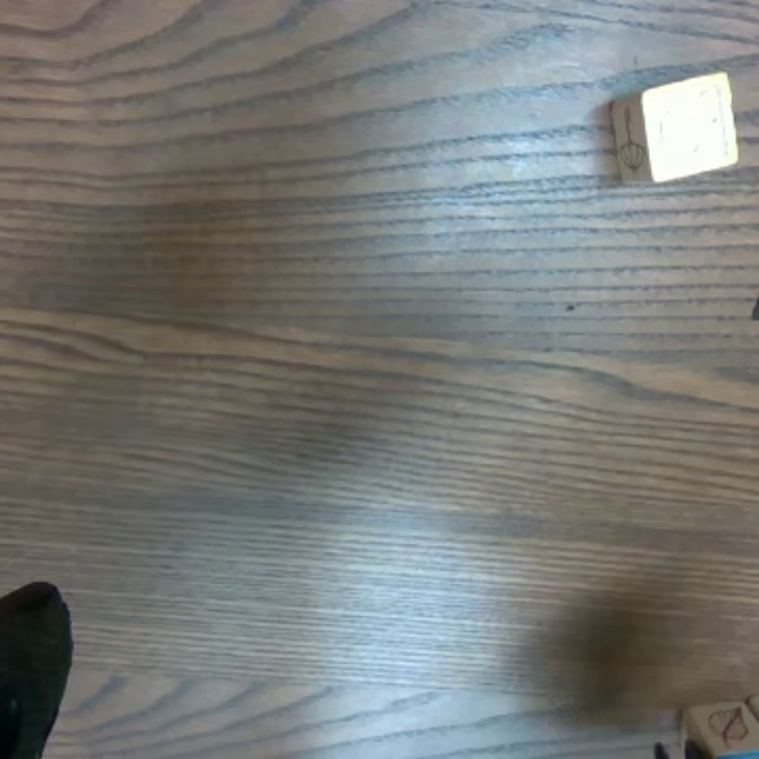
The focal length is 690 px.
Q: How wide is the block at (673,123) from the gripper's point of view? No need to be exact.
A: 4 centimeters.
